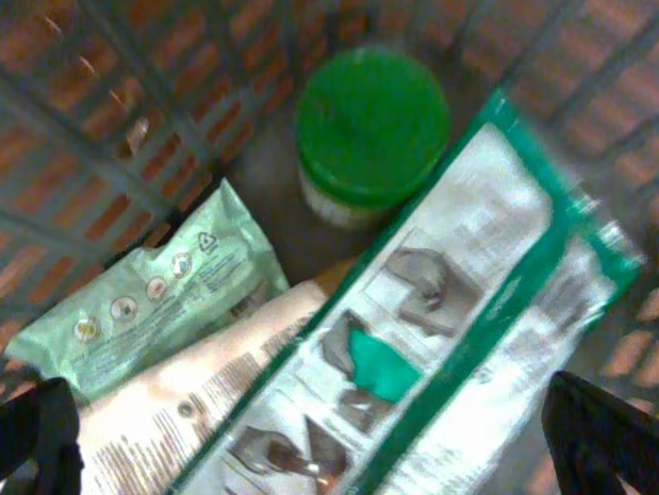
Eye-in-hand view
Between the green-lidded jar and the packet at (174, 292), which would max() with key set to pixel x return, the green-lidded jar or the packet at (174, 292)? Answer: the green-lidded jar
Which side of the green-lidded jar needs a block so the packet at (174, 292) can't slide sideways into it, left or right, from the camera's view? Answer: left
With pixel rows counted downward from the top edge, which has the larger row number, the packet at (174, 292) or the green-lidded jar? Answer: the packet
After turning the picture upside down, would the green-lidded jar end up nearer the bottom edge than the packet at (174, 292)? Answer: yes
